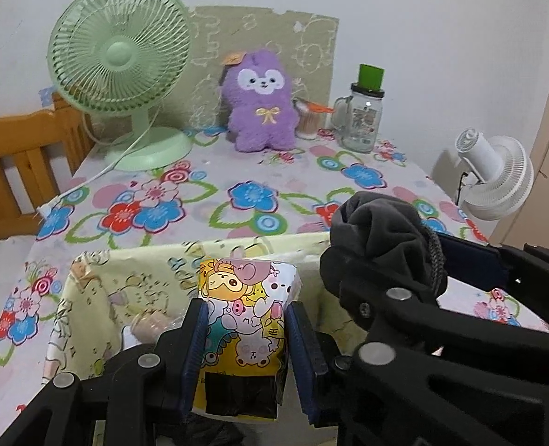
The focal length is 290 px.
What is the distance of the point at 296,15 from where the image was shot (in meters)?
0.508

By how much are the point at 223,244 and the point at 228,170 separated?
30.3cm

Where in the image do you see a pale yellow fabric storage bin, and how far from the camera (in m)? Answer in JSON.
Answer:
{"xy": [92, 308], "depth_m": 0.168}

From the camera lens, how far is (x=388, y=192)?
47.1cm

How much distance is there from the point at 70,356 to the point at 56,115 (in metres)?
0.573

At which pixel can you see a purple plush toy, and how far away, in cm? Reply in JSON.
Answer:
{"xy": [262, 103], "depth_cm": 50.5}

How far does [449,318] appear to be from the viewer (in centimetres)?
5.8

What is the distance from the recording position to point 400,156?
615 millimetres

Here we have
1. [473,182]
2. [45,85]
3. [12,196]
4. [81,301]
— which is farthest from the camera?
[473,182]

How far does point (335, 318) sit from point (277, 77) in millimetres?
482

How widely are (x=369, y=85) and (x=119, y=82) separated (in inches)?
17.92

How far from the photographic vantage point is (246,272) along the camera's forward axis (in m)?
0.134

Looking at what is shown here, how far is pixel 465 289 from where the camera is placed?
0.312m

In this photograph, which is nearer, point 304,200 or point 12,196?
point 304,200

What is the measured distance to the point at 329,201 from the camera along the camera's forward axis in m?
0.428

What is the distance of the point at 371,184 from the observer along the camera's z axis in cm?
48.5

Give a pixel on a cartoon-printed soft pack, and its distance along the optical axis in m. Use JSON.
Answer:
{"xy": [241, 327], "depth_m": 0.116}

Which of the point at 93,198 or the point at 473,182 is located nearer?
the point at 93,198

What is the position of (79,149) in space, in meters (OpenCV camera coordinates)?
(-0.429, -0.171, 0.520)

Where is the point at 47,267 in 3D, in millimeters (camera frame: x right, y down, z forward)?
(-277, 53, 268)
